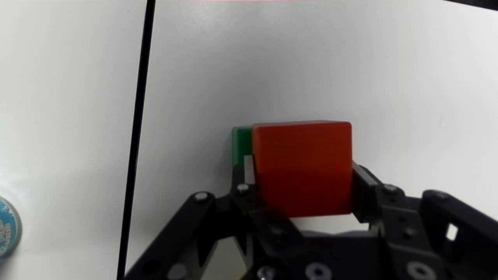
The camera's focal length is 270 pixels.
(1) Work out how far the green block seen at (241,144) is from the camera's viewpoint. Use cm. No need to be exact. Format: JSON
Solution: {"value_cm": 20}
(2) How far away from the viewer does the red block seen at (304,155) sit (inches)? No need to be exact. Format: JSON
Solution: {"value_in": 6}
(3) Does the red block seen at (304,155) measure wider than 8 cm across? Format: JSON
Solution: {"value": false}
